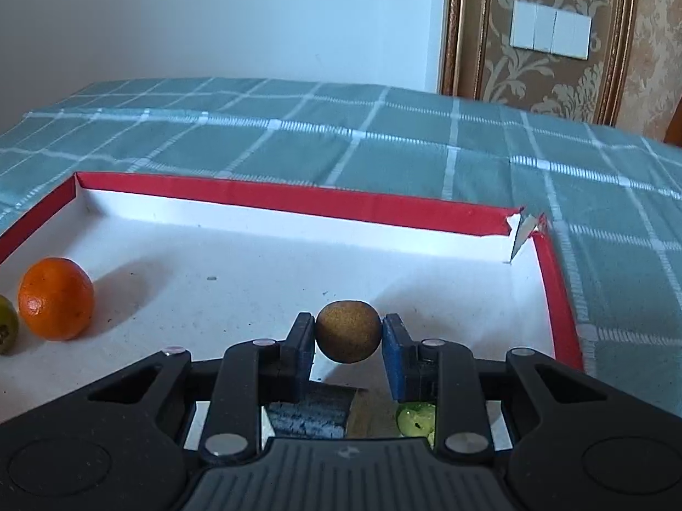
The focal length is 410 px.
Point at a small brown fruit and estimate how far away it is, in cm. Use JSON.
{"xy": [346, 326], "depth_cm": 12.8}
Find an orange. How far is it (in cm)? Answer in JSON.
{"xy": [57, 294], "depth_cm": 15.9}
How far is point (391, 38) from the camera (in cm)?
73.9
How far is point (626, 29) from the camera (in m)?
0.620
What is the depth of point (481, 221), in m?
0.224
